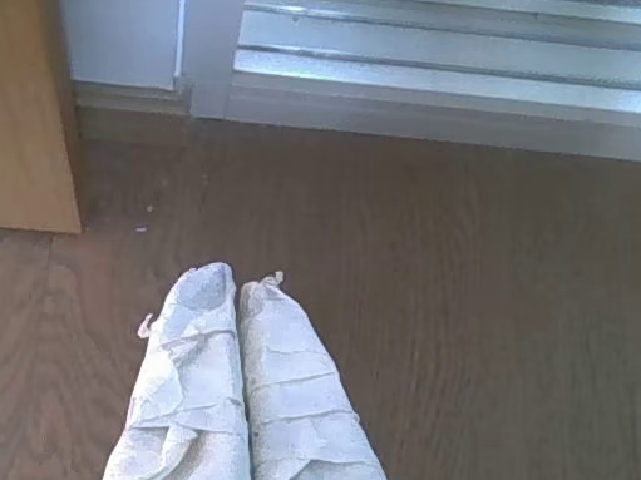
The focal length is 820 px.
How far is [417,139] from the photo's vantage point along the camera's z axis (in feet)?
2.783

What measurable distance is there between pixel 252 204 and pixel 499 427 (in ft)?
0.984

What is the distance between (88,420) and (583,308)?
46.7 cm

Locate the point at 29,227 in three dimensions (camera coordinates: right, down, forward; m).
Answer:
(-0.258, -0.013, 0.704)

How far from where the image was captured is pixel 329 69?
777 millimetres

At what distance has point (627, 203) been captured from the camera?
2.859ft

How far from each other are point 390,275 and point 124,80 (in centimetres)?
29.9

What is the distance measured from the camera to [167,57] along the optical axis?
69.2cm

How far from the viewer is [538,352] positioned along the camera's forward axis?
0.794m

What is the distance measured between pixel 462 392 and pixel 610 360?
0.471 ft

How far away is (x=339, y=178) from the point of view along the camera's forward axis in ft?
2.675

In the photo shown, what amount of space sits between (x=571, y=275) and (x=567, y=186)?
9.1 cm

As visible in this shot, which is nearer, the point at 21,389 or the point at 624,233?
the point at 21,389

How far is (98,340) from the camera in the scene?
706mm

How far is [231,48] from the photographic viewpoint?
2.313ft

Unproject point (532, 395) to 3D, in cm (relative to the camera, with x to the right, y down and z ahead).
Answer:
(18.5, 14.1, 77.7)

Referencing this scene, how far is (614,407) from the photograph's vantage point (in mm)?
790

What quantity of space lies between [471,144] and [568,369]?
0.766 ft

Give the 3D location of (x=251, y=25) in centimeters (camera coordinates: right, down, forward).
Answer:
(-6.6, -19.4, 77.4)
